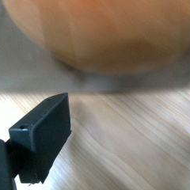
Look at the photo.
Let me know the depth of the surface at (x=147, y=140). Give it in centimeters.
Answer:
about 10.3 centimeters
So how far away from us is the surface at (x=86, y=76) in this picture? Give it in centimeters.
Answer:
about 13.0 centimeters
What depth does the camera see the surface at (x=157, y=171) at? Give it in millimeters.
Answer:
about 93 millimeters
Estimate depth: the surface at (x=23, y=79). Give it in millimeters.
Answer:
about 134 millimeters
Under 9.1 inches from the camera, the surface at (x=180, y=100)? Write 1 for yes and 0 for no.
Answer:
1
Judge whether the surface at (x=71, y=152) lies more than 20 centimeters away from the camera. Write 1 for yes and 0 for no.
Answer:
0
